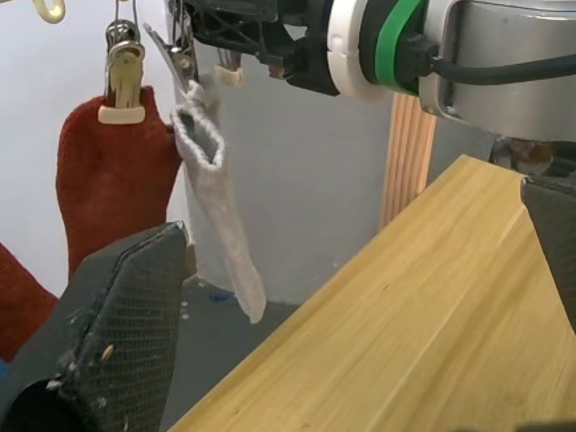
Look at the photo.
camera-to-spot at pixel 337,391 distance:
36.0 centimeters.
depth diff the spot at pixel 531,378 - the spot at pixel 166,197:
6.8 centimeters.
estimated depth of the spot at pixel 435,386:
36.1 centimeters.
